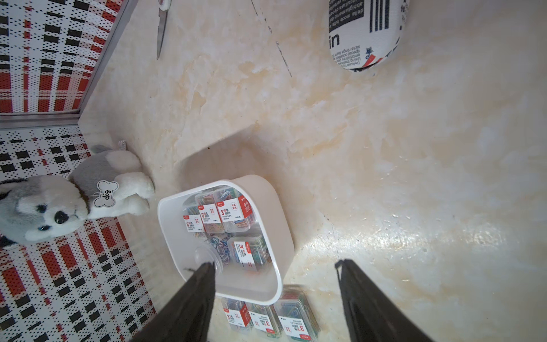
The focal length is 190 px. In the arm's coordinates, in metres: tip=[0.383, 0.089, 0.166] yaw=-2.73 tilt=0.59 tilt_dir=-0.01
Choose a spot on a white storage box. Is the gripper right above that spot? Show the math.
White storage box: pixel (244, 285)
Spot straight below the gripper: (346, 187)
Offset right in the image: about -0.130 m
Offset up in the image: about -0.161 m
Image right, in the arm's axes = (cos(yaw), sin(yaw)) = (cos(-2.73), sin(-2.73)) = (-0.916, -0.400)
Image up, in the arm's axes = (-sin(yaw), cos(yaw)) = (0.400, -0.916)
Move = offset right * image right + offset up * image up = -0.130 * (-0.916, -0.400) + (-0.161) * (0.400, -0.916) = (0.055, 0.199) m
Goal = tip + move = (0.383, 0.089) + (0.055, 0.199) = (0.438, 0.288) m
Length of the move = sqrt(0.055^2 + 0.199^2) = 0.206 m
Lined up (within 0.02 m)? 0.206 >= 0.02, so no
